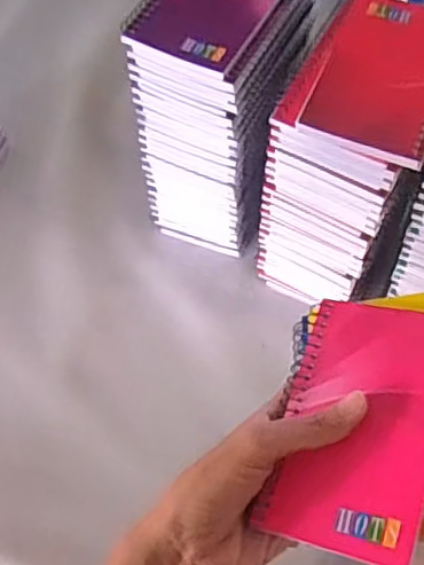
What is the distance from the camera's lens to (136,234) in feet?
2.19

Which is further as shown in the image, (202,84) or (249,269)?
(249,269)

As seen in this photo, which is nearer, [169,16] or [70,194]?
[169,16]

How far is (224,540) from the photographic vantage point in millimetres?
340

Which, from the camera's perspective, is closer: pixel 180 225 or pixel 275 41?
pixel 275 41

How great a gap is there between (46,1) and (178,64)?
15.74 inches

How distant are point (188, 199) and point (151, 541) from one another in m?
0.34

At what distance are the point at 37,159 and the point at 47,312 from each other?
0.16 metres

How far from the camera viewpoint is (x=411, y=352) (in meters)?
0.36

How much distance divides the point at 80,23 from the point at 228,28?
378mm

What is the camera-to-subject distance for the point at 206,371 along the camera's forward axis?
0.61 metres

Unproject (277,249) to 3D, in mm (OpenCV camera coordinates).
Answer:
(56, -28, 592)

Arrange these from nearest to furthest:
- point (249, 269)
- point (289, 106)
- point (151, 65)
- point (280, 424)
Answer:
point (280, 424) < point (289, 106) < point (151, 65) < point (249, 269)

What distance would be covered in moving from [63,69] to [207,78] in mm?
336

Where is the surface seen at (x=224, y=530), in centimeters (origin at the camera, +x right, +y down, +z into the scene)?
(0.6, 11.9, 33.8)

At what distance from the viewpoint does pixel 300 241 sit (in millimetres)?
565

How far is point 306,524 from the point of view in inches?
13.41

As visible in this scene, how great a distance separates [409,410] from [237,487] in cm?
9.4

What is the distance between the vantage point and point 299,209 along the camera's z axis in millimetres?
523

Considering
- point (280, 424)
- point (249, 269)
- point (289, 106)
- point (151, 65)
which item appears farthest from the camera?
point (249, 269)

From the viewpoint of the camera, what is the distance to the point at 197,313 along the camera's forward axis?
2.067 feet

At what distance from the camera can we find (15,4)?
793 mm

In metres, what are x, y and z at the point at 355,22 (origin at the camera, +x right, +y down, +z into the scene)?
(0.097, -0.175, 0.470)
